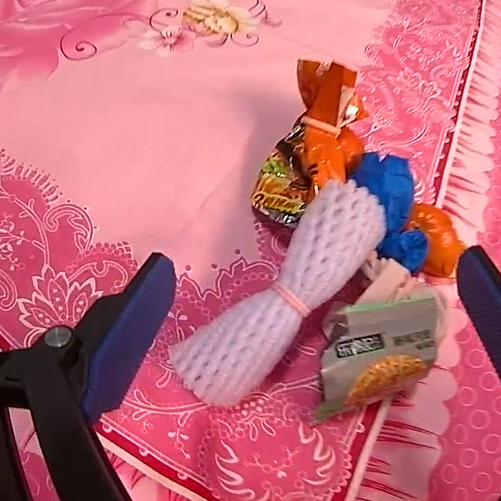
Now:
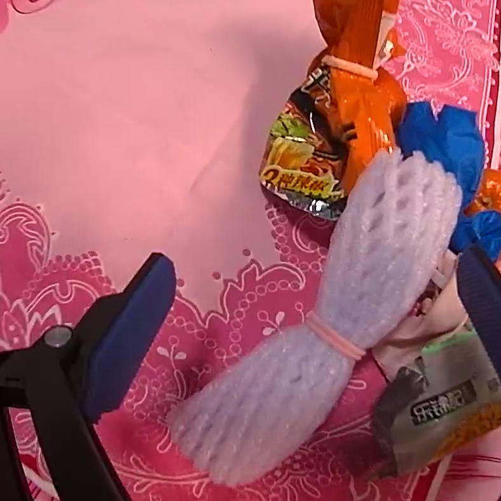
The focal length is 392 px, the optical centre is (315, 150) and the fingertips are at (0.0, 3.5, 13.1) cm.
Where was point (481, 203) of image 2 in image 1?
[413, 226]
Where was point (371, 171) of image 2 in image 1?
[321, 193]
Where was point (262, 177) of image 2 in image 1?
[253, 200]
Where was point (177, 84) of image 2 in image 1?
[194, 130]
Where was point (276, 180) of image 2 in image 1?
[262, 201]
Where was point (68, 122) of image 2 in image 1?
[109, 150]
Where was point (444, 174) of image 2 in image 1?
[369, 196]
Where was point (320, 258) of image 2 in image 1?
[286, 255]
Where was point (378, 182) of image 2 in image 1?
[324, 198]
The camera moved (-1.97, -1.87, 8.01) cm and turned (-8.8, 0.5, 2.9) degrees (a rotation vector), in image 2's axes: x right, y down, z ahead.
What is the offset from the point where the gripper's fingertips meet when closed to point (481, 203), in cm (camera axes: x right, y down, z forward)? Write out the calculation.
In image 1: (413, 226)
Lens distortion: too large to triangulate
Estimated depth ≈ 19.5 cm
Right of the camera ≈ 8.9 cm
Down from the camera ≈ 2.8 cm
From the fingertips = (right, down, depth) − fingertips = (8.9, 2.8, 19.5) − (0.0, 3.5, 13.1) = (8.9, -0.7, 6.4) cm
Between the fingers? no
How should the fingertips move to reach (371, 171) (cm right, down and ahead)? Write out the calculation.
In image 1: (321, 193)
Lens distortion: small
With the camera's turn undone = (321, 193) rotated by (8.8, -0.5, -2.9) degrees = (318, 132)
Parallax in x = 318 − 371 = -53 px
Pixels from centre = 318 − 315 = 3 px
Depth = (focal length × move right − pixels from centre × move ahead) / parallax = (392 × (-1.97) − 3 × 8.01) / (-53) = (-772.24 − 24.03) / (-53) = -796.27 / (-53) = 15.0 cm
Right of the camera = (x − centre x) × depth / focal length = (371 − 315) × 15.0 / 392 = 2.1 cm
Down from the camera = (y − centre y) × depth / focal length = (171 − 150) × 15.0 / 392 = 0.8 cm
From the fingertips = (right, down, depth) − fingertips = (2.1, 0.8, 15.0) − (0.0, 3.5, 13.1) = (2.1, -2.7, 1.9) cm
Between the fingers? no
